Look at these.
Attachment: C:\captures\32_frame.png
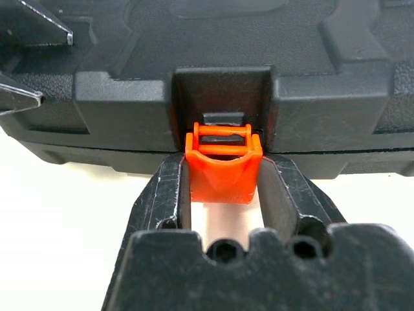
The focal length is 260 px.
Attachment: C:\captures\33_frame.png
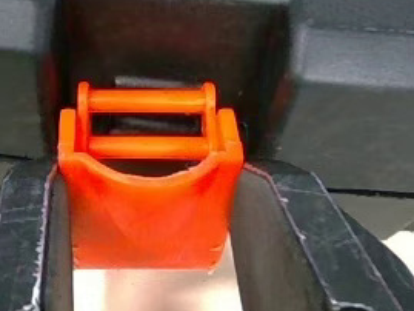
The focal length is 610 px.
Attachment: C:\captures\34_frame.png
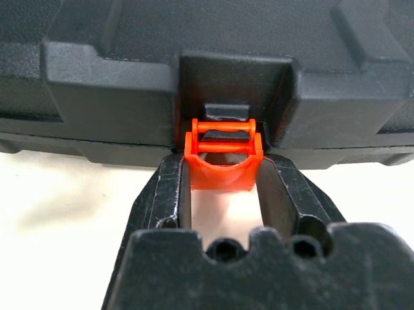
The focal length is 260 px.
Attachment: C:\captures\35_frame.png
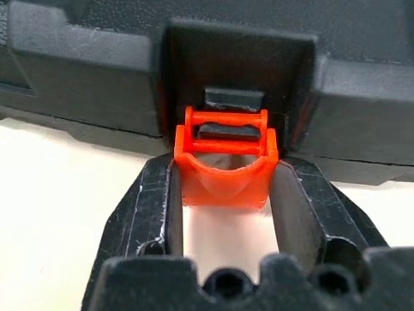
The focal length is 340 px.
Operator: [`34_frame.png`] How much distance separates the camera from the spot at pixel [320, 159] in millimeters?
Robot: 109 mm.
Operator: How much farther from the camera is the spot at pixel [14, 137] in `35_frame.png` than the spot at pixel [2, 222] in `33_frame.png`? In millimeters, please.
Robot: 54 mm.
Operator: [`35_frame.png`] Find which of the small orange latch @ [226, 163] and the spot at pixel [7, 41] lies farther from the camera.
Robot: The small orange latch @ [226, 163].
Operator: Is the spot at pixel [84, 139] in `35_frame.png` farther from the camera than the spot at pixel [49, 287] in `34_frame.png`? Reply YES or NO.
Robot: YES.
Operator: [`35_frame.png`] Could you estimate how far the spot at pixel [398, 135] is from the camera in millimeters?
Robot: 85 mm.
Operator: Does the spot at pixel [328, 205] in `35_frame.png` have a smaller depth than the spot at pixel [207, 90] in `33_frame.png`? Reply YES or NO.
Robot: YES.
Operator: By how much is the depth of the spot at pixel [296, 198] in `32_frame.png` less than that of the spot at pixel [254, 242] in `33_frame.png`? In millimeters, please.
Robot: 27 mm.
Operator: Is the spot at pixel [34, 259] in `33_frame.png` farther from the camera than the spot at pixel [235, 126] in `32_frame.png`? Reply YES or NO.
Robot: NO.
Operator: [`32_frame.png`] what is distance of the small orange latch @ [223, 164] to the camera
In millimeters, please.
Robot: 92 mm.
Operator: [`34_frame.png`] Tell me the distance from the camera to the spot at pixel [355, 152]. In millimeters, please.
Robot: 107 mm.
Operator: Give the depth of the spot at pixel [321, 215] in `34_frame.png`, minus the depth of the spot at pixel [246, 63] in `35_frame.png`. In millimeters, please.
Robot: -22 mm.
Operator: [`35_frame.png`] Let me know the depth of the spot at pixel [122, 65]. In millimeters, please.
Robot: 78 mm.
